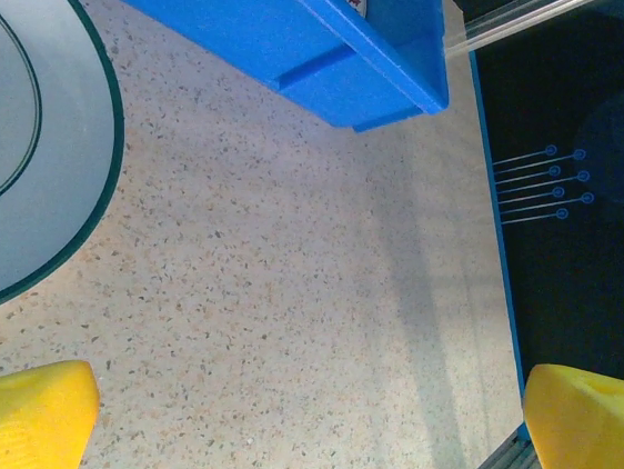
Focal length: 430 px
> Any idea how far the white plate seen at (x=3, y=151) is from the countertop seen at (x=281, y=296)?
The distance is about 18.2 centimeters.
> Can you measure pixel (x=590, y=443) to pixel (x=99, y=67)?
Close to 23.0 centimeters.
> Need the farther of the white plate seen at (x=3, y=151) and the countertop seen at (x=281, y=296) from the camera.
The countertop, I'd say.
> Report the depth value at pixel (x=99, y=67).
About 20.4 centimeters.
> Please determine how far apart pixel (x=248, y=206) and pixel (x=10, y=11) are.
Approximately 16.0 centimeters.
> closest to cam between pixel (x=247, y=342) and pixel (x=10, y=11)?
Closer: pixel (x=10, y=11)
